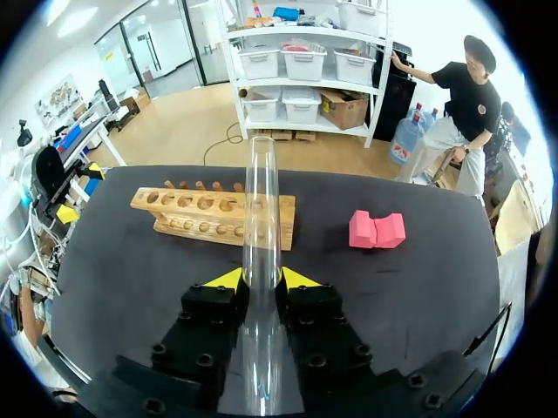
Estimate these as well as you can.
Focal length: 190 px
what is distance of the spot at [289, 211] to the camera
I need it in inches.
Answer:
7.7 in
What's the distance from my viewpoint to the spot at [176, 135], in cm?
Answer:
192.1 cm
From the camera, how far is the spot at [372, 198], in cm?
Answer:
29.5 cm
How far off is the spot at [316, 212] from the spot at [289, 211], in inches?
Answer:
4.3 in
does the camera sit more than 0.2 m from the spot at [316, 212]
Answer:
yes
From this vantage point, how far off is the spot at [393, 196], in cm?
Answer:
29.3 cm
